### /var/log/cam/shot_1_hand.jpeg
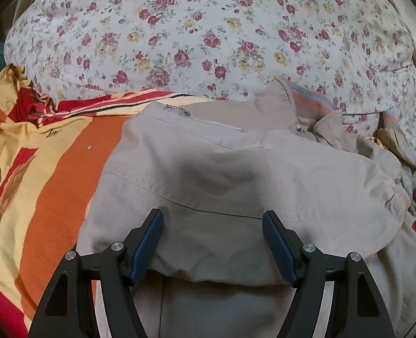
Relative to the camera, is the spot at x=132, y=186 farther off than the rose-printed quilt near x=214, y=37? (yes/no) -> No.
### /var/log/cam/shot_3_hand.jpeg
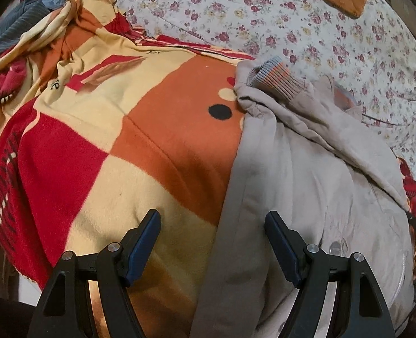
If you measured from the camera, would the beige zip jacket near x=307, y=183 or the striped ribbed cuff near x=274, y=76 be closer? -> The beige zip jacket.
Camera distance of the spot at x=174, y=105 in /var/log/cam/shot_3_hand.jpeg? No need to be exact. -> 18 cm.
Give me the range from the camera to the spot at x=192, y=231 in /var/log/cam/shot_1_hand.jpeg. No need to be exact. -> 12 cm.
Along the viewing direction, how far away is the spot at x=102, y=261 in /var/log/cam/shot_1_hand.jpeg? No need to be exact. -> 6 cm.
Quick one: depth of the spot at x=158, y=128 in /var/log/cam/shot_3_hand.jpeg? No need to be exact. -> 16 cm.
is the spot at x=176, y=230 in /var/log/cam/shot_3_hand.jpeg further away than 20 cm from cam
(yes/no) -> No.
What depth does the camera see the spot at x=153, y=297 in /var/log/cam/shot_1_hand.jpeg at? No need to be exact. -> 9 cm.
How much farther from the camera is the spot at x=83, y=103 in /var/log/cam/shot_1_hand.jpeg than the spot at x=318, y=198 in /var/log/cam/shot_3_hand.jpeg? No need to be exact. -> 12 cm.
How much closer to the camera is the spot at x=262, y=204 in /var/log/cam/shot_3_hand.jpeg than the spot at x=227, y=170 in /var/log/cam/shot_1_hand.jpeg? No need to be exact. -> 3 cm.
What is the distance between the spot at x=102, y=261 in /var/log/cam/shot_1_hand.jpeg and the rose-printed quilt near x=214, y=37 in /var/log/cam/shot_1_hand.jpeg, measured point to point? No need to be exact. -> 31 cm.
